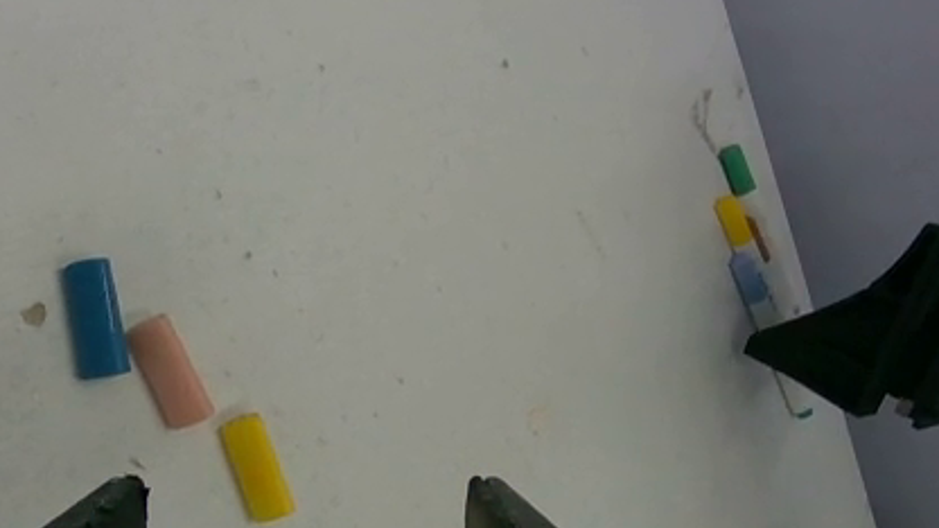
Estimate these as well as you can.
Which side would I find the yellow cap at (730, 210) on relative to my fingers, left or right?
Right
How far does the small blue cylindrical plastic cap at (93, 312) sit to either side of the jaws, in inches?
2.4 inches left
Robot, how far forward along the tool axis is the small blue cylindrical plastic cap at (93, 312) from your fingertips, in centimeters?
~7.4 centimeters
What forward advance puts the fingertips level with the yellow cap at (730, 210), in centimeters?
~32.3 centimeters
